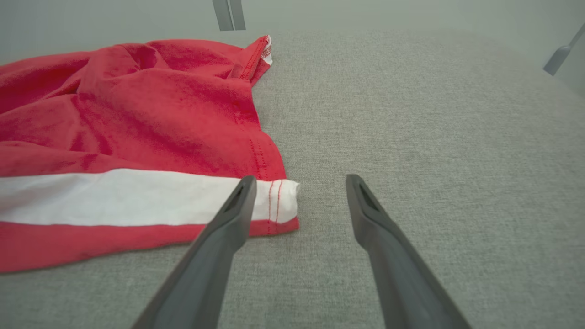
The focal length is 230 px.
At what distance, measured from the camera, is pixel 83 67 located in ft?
0.63

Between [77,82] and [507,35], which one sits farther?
[507,35]

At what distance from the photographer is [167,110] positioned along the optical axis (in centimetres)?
15.7

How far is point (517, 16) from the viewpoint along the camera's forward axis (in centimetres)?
57.2

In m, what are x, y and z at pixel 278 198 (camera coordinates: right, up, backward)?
(-0.007, -0.019, -0.121)

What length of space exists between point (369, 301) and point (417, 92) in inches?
7.53

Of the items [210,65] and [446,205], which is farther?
[210,65]

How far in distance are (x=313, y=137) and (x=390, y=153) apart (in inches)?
2.30

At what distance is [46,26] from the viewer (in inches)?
25.68

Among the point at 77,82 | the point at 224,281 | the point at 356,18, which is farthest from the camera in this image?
the point at 356,18

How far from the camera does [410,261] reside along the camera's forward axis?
6.3 cm

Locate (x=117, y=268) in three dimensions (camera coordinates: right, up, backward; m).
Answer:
(-0.101, -0.061, -0.127)

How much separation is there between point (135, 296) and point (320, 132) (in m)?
0.16

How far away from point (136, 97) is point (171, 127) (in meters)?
0.04

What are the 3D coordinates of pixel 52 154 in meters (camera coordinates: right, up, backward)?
(-0.162, 0.006, -0.146)

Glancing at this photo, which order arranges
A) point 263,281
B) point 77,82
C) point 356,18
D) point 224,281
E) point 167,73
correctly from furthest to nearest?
1. point 356,18
2. point 77,82
3. point 167,73
4. point 263,281
5. point 224,281

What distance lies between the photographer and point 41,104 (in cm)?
16.8

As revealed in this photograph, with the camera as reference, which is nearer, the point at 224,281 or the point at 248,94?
the point at 224,281

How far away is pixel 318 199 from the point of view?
0.14 m

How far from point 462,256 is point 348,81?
176 millimetres

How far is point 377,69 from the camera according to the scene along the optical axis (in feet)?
0.81

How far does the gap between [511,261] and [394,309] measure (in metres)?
0.11

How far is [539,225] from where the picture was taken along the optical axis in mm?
129
